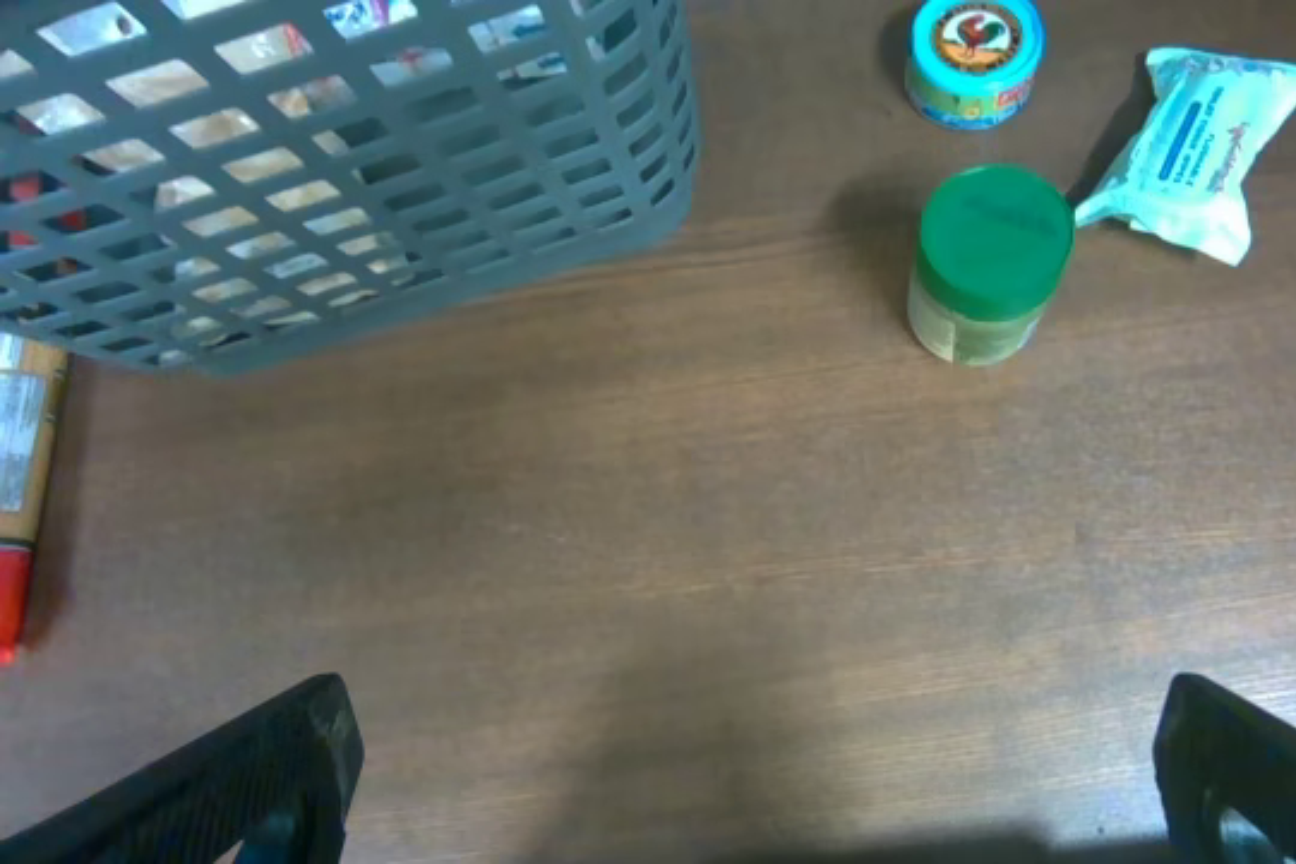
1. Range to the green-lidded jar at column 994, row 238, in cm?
33.6 cm
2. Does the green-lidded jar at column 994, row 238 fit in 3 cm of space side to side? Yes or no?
no
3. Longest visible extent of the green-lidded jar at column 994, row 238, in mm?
95 mm
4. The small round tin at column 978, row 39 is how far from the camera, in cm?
42.7 cm
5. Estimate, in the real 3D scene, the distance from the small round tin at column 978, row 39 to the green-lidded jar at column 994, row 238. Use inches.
6.4 in
